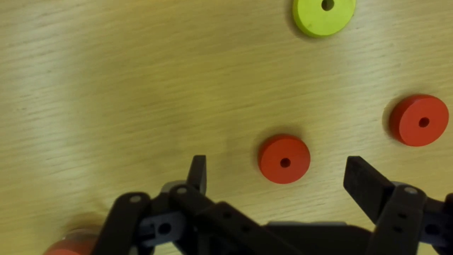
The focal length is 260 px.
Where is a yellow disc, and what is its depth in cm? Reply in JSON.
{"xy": [323, 16], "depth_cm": 15.5}
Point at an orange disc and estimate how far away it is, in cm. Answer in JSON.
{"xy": [284, 156], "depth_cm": 18.3}
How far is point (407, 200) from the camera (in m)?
0.107
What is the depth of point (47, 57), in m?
0.162
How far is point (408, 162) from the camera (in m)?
0.201
